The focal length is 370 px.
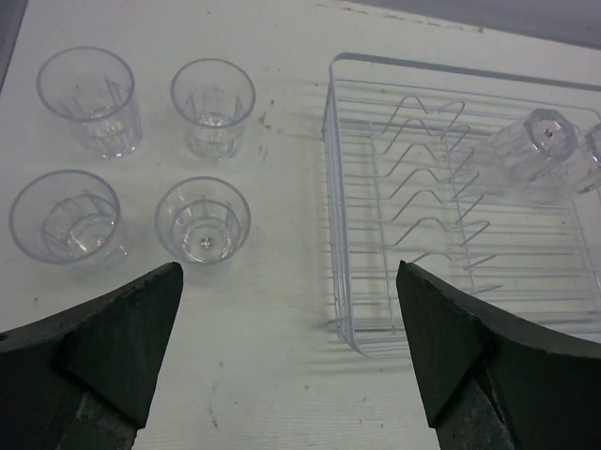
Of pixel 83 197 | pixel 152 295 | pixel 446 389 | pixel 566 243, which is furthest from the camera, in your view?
pixel 566 243

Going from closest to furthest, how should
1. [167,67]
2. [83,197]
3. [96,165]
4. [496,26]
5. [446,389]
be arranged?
[446,389] < [83,197] < [96,165] < [167,67] < [496,26]

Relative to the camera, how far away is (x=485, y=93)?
1.843 feet

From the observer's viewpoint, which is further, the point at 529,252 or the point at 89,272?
the point at 529,252

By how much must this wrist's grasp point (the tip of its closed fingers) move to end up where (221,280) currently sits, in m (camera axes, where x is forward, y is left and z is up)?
(0.248, 0.084, -0.033)

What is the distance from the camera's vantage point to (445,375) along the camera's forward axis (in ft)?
0.33

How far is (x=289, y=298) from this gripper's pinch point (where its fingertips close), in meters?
0.26

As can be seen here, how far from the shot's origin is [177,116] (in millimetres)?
444

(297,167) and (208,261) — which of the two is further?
(297,167)

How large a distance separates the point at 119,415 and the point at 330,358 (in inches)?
12.58

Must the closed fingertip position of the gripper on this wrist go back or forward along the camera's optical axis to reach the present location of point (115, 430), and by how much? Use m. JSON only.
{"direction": "back", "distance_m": 0.051}

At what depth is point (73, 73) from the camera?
0.36 meters

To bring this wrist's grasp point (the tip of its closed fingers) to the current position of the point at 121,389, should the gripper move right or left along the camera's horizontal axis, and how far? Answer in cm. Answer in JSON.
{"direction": "left", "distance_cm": 4.3}

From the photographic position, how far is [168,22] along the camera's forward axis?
48.1cm

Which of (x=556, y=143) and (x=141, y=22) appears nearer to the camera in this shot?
(x=556, y=143)

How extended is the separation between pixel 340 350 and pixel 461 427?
321mm

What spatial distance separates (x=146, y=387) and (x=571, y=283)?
0.56m

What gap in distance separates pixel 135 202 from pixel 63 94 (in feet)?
0.42

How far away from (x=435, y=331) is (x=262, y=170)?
36.4 centimetres

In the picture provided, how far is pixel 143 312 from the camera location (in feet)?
0.37

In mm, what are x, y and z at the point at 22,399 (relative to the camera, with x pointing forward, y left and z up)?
(65, 51, -31)

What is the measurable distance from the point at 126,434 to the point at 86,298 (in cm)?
31.1

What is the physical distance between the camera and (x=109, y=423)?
0.308ft

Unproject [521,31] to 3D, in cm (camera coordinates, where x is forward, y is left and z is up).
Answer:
(62.8, -37.4, 34.2)

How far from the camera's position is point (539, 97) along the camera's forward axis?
586 millimetres

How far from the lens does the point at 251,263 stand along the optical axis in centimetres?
40.9

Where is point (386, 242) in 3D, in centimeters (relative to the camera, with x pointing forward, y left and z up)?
(45.1, -9.8, -1.8)
